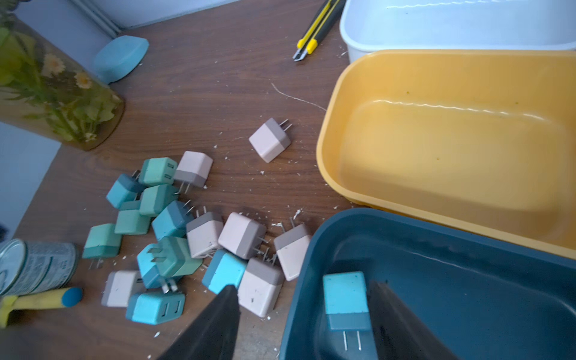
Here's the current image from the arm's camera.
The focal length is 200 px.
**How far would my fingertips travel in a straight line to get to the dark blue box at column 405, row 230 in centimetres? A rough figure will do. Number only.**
13

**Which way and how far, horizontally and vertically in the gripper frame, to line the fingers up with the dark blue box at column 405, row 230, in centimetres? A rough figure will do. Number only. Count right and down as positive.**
(10, 3)

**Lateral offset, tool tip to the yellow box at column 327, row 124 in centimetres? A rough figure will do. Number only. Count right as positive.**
3

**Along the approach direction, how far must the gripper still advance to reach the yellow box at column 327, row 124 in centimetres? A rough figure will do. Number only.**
17

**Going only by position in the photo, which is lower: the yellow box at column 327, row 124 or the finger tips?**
the finger tips

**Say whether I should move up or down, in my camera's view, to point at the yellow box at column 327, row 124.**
up

